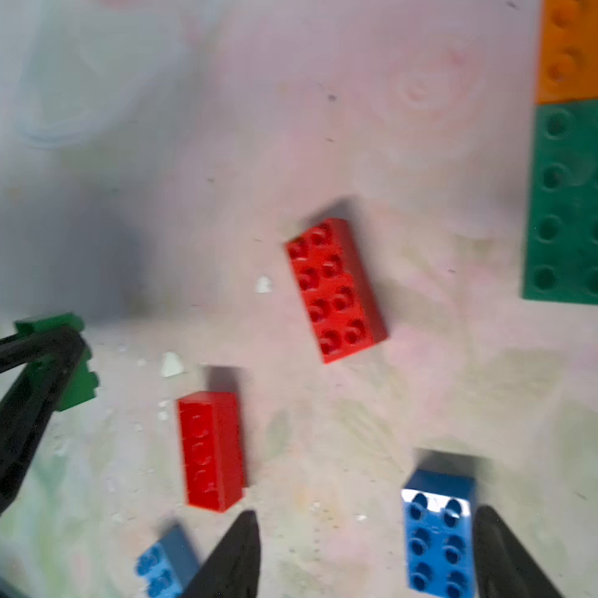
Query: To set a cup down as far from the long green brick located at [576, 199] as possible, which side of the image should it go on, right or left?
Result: left
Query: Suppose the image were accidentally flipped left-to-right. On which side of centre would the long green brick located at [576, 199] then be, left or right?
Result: left
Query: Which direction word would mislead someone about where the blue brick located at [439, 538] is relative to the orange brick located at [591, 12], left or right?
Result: right
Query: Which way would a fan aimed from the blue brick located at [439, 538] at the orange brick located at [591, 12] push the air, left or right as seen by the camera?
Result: right
